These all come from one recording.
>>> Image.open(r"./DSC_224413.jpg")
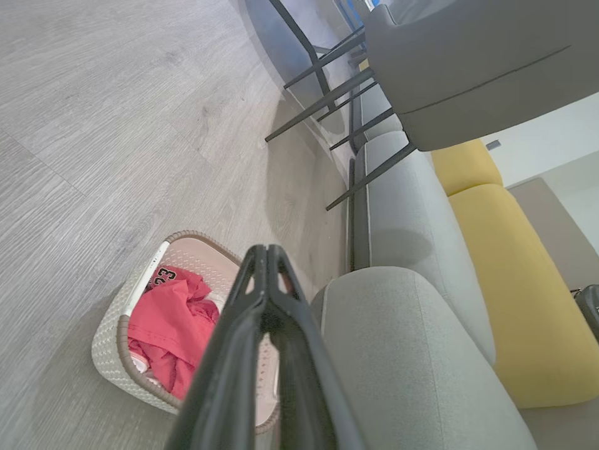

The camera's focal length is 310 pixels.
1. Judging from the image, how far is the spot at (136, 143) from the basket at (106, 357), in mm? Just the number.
439
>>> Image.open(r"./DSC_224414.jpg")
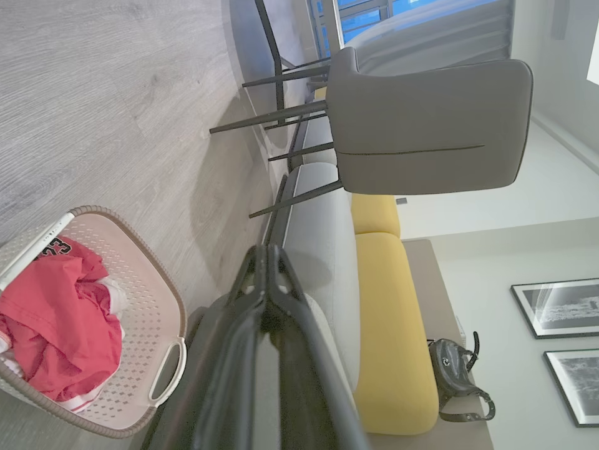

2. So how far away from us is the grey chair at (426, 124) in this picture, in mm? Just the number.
900
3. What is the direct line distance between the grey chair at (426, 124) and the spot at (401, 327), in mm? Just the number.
1145
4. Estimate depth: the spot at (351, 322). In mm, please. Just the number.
1243
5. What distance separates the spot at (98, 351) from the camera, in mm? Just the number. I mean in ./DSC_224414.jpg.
448
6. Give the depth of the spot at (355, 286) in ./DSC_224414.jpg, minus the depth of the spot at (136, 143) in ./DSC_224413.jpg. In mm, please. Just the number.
870
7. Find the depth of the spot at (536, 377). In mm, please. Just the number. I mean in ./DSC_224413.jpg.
1306
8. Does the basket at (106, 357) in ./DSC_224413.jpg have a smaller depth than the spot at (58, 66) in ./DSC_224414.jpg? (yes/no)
yes
